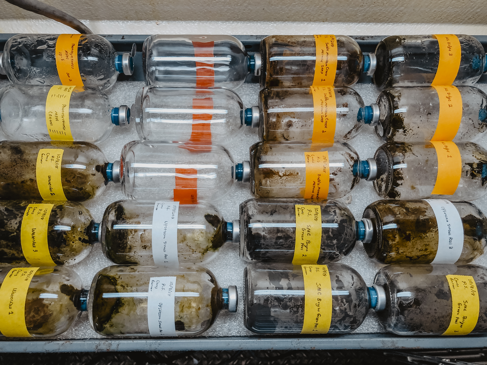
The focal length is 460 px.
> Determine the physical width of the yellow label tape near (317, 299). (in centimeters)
2.0 centimeters.
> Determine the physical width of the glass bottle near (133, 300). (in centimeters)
5.2 centimeters.
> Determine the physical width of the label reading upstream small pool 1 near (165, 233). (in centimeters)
1.9 centimeters.
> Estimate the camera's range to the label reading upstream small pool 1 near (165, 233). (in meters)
0.349 meters.
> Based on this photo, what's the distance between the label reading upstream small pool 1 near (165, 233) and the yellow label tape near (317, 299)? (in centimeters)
12.5 centimeters.
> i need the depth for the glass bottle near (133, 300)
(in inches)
13.5 inches.
